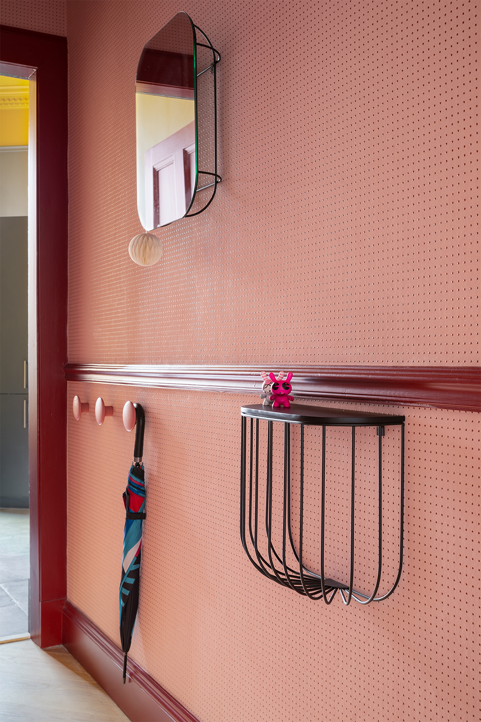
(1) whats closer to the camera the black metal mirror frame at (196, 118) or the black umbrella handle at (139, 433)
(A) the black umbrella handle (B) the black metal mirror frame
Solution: (B)
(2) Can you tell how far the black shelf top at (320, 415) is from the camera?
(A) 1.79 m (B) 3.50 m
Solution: (A)
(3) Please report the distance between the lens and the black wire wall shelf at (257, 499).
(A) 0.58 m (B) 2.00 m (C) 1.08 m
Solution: (B)
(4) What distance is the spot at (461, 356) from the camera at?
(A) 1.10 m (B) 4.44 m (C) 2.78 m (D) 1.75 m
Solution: (D)
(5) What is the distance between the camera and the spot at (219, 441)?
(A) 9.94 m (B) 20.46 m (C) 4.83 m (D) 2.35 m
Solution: (D)
